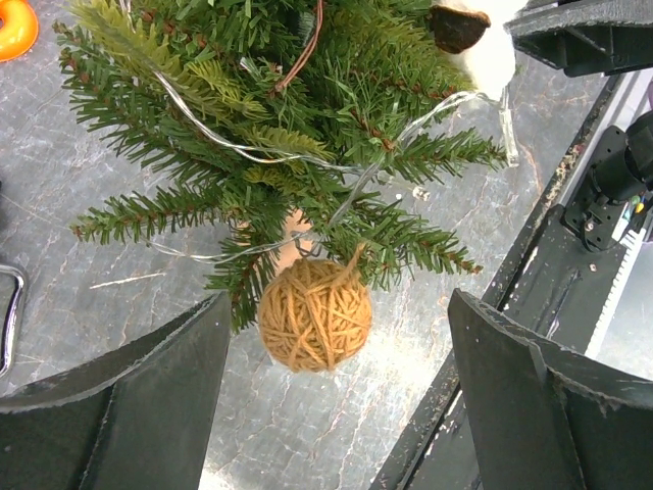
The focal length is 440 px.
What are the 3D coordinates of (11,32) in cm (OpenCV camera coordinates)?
(-33.5, -22.7, 48.3)

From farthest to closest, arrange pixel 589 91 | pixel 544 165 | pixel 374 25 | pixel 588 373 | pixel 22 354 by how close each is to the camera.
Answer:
1. pixel 589 91
2. pixel 544 165
3. pixel 22 354
4. pixel 374 25
5. pixel 588 373

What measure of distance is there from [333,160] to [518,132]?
0.515 m

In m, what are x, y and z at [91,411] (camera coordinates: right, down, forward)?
(-0.036, 0.025, 0.068)

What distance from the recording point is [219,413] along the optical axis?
42.2 cm

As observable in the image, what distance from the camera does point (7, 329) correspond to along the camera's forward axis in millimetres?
400

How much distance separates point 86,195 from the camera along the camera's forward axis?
45.9 cm

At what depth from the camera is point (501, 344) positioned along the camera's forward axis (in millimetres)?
99

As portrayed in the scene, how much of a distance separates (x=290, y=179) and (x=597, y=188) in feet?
1.786

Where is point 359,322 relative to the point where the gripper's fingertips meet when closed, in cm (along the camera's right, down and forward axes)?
(1.1, 1.7, 5.8)

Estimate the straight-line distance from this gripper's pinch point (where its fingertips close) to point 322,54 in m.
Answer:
0.091

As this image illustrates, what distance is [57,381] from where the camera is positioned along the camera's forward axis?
81 mm

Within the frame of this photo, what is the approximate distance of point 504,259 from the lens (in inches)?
21.04

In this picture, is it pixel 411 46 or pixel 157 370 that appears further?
pixel 411 46

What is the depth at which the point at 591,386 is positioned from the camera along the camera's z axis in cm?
7.2

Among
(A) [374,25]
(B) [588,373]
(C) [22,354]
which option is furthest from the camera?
(C) [22,354]

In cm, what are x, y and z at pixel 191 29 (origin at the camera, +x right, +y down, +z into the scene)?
(-4.4, -7.1, 14.6)

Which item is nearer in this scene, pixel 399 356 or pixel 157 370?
pixel 157 370

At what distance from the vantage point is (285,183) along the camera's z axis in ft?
0.623

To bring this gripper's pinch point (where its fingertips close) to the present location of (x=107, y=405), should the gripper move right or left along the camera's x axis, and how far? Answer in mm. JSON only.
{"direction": "left", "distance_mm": 40}

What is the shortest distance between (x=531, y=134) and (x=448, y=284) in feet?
0.868

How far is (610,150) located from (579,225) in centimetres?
13.6

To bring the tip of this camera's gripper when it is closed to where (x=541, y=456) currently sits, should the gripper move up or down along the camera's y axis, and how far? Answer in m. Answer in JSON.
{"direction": "down", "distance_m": 0.020}

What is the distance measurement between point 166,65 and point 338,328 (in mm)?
124

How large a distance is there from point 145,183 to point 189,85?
13.92 inches

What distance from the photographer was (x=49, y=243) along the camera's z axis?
43.9 cm
